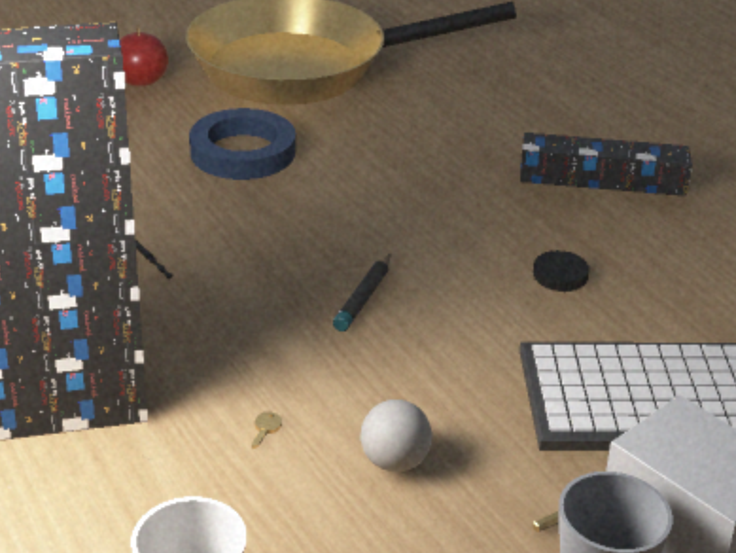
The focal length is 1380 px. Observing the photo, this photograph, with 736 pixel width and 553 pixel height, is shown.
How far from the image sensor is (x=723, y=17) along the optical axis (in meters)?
1.848

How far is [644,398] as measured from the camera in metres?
1.167

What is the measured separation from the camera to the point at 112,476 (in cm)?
109.6

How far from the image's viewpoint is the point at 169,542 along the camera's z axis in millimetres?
973

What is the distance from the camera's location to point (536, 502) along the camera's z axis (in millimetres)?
1087

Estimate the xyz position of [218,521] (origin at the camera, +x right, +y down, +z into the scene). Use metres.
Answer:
(-0.103, 0.169, 0.967)

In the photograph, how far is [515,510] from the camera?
3.542 ft

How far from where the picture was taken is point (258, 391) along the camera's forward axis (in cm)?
118.6

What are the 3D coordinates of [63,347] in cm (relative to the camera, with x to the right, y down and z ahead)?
(-23.8, 5.5, 108.6)

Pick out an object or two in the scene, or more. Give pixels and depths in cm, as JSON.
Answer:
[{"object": "cup", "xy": [190, 552], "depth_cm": 98.3}]

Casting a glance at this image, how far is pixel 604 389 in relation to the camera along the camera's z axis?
1175 mm
